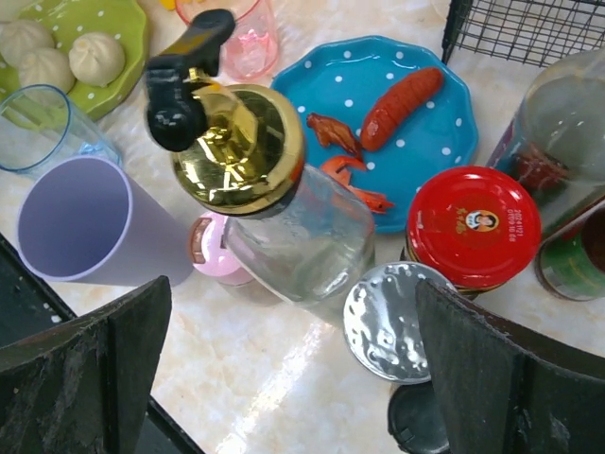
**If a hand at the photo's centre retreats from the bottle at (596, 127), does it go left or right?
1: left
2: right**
1

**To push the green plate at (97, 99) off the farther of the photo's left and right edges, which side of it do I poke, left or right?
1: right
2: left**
2

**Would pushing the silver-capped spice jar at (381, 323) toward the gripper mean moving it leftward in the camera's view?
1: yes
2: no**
1

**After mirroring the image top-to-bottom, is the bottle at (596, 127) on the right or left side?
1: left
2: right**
2

